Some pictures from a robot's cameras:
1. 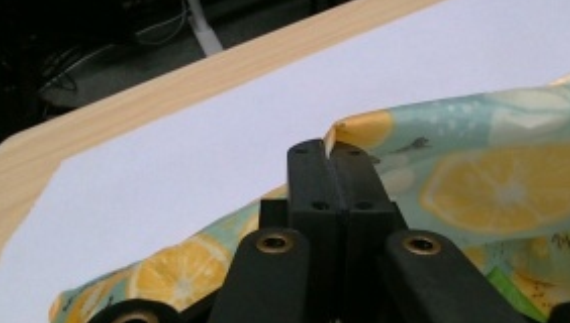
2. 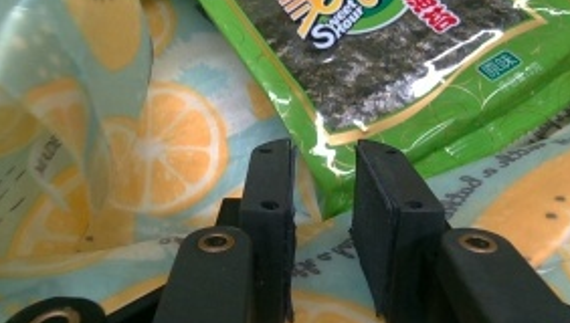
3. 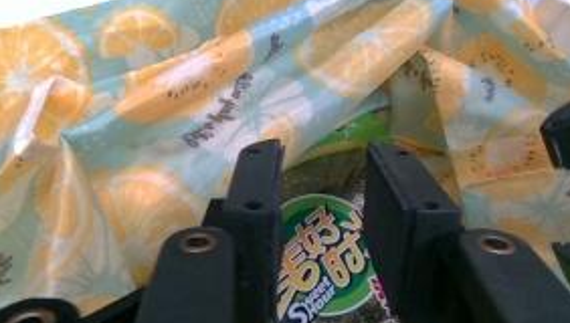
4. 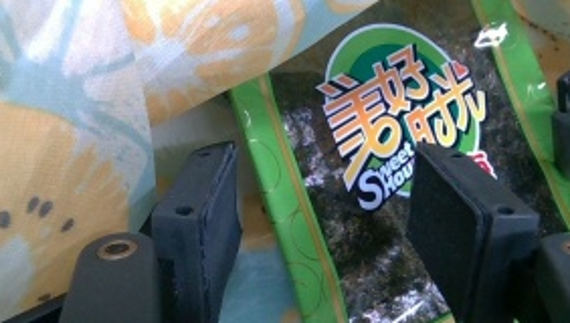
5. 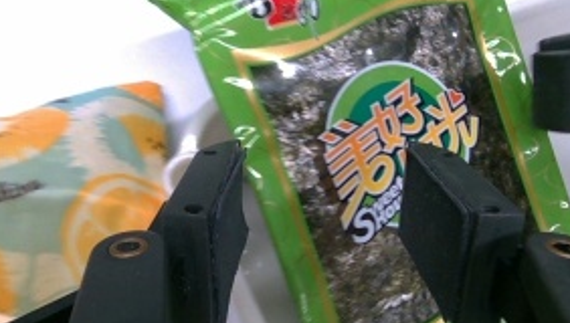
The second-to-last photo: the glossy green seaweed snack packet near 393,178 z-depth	11.4 centimeters.
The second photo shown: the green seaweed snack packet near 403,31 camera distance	14.5 centimeters.
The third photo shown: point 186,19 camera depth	19.9 centimeters.
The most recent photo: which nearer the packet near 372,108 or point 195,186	Point 195,186.
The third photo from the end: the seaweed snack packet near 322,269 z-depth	17.1 centimeters.
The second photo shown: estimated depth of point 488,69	13.6 centimeters.
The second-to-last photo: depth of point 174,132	11.6 centimeters.
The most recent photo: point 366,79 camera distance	13.1 centimeters.
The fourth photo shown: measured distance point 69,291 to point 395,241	7.6 centimeters.
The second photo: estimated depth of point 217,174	14.2 centimeters.
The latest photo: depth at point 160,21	18.8 centimeters.
